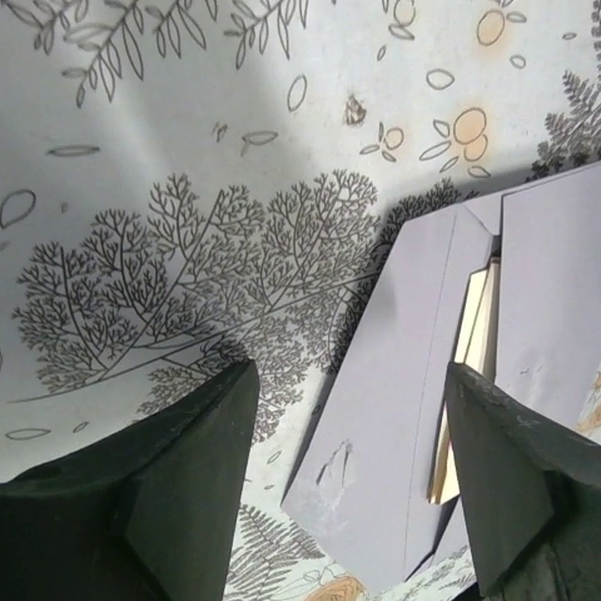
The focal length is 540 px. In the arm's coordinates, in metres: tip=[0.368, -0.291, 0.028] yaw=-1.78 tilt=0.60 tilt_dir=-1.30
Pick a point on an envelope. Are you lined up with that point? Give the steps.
Envelope: at (567, 224)
Where the gripper would land if it went straight down: (320, 344)
Offset right in the picture ≈ 0.094 m
Offset up in the picture ≈ 0.018 m
Picture right, in the arm's axes = (cos(yaw), sin(yaw)) = (cos(-1.78), sin(-1.78)) = (-0.208, -0.978)
Picture up, in the arm's axes = (-sin(yaw), cos(yaw)) = (0.978, -0.208)
Move = offset right × picture right + offset up × picture up = 0.094 × (-0.208, -0.978) + 0.018 × (0.978, -0.208) = (-0.002, -0.096) m
Target = tip + move = (0.368, -0.291) + (-0.002, -0.096) = (0.366, -0.387) m
Length of the move = √((-0.002)² + (-0.096)²) = 0.096 m
Lined up (within 0.02 m)? 0.096 ≥ 0.02, so no
